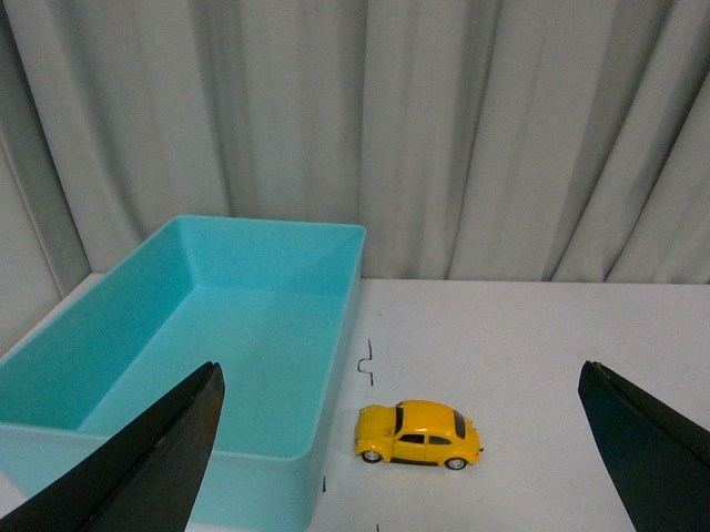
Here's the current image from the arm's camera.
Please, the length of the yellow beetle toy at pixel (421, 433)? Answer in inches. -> Around 4.1 in long.
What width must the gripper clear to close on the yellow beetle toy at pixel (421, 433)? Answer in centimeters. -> 5.0 cm
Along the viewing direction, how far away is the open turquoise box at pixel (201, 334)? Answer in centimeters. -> Roughly 51.4 cm.
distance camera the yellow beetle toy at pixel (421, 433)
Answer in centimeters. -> 35.5 cm, roughly.
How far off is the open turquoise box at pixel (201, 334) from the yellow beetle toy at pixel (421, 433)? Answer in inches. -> Roughly 11.3 in in a straight line.
